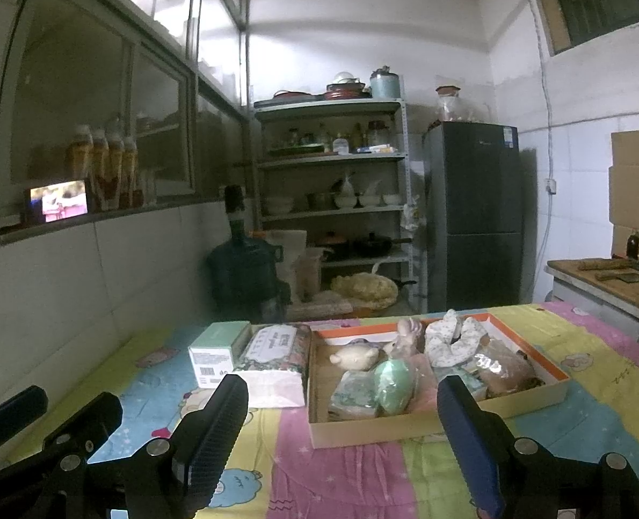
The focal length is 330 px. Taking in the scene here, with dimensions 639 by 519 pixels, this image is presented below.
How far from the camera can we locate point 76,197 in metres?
0.48

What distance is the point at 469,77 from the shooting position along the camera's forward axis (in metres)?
2.25

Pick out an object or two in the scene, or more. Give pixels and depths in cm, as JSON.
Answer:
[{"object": "shallow cardboard tray", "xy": [379, 432], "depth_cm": 27.8}, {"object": "dark fridge", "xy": [476, 215], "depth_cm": 191.4}, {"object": "striped cartoon cloth", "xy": [353, 489], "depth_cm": 23.0}, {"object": "counter", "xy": [621, 285], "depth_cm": 76.8}, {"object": "tissue pack", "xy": [275, 360], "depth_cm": 36.2}, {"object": "green box", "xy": [218, 355], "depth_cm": 39.6}]

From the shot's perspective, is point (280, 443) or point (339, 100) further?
point (339, 100)

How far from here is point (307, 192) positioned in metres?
2.30

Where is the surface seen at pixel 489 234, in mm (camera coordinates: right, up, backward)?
(1096, 180, -1944)

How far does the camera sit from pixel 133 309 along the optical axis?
67.3 centimetres

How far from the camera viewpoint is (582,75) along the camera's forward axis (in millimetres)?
1205

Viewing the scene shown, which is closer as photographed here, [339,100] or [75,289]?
[75,289]

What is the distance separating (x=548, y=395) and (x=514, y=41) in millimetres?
2647

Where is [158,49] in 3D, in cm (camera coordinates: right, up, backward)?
(-58.0, 75.6, -89.6)

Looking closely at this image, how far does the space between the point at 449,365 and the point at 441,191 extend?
1.83 meters

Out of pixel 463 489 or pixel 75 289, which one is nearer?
pixel 463 489

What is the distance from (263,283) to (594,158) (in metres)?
1.82

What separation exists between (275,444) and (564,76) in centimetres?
227.6

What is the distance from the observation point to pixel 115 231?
0.63 m

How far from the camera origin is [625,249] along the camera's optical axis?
1109mm

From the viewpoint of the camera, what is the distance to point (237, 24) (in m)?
2.10
